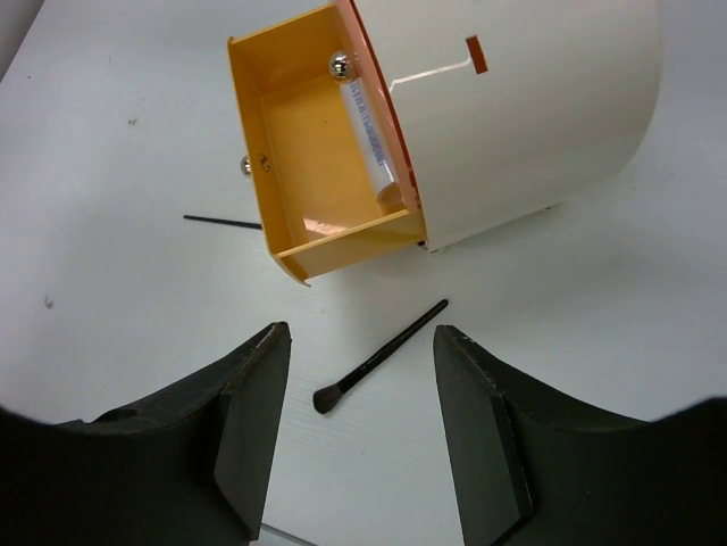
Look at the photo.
In image terms, is the brush at pixel (386, 352) left of the end effector? Write 1 for yes and 0 for no. -> 0
How far must the end effector move forward until its tips are level with the brush at pixel (386, 352)? Give it in cm. -> 15.5 cm.
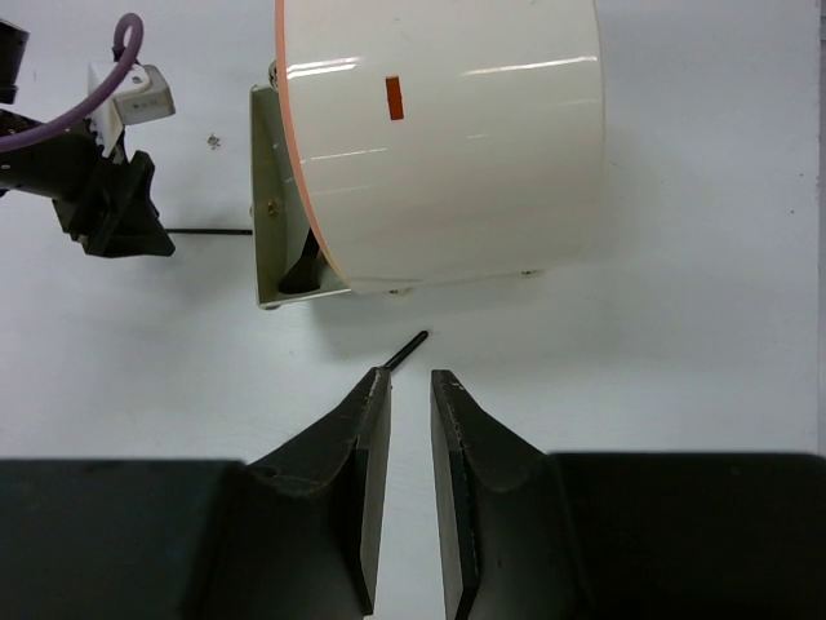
In image terms, is the drawer at pixel (267, 194) left of the end effector? Write 1 for yes and 0 for no. -> 1
How far must the end effector move forward until its tips are level with the drawer at pixel (267, 194)? Give it in cm. -> 29.7 cm.
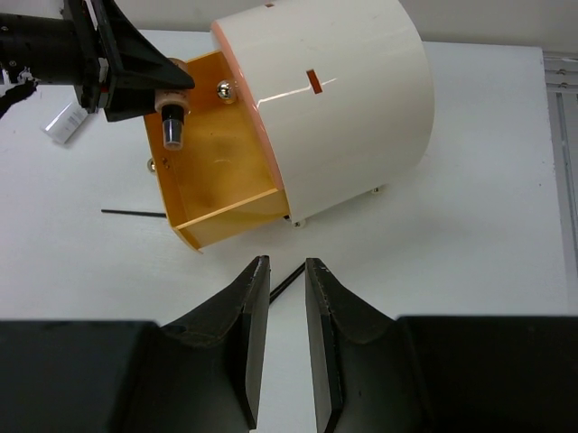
In image terms, is the tan bottle at pixel (172, 123) left of the end effector? Write 1 for yes and 0 for no. -> 1
How far must the end effector move forward until its tips are level with the tan bottle at pixel (172, 123)? Give it in cm. -> 22.6 cm.
